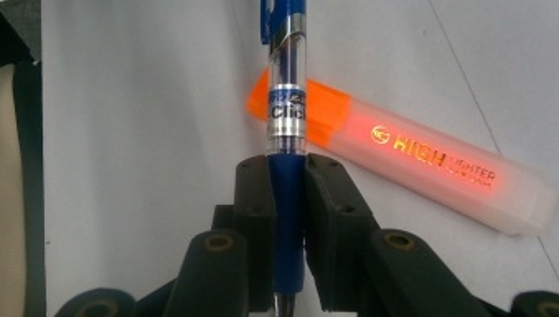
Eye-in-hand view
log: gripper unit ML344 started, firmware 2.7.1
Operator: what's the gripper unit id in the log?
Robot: ML344
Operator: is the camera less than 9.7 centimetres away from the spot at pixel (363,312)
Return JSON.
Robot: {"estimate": true}
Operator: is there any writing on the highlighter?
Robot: yes, there is
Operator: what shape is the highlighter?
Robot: it's a long, flattened bar with rounded edges.
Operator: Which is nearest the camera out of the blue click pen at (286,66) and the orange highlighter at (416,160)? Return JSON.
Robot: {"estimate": "blue click pen"}
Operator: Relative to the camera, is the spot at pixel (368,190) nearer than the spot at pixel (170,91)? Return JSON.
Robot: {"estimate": true}
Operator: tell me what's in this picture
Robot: a black gripper is holding a blue and clear pen upright in the frame, with an orange-capped highlighter lying on a pale surface behind it.
